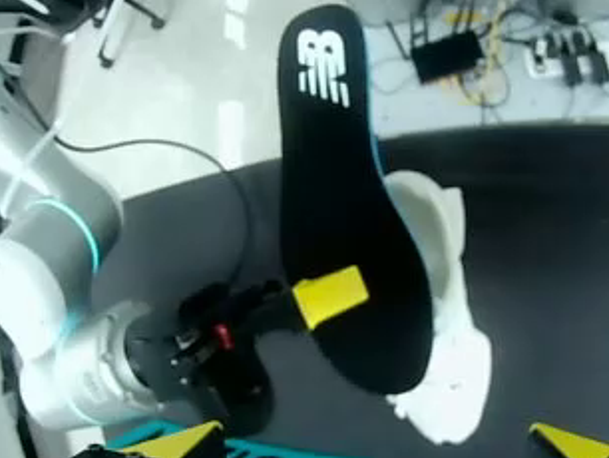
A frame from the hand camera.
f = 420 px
Input: Give me the range from the camera to the spot at column 606, row 174. Answer in centimetres. Digits only.
Output: 36.8
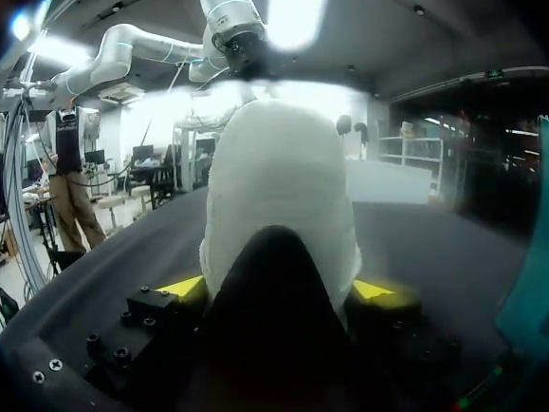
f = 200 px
Input: Give me the range from the camera to the spot at column 124, row 161. Answer in centimetres. Digits only.
Output: 402.4
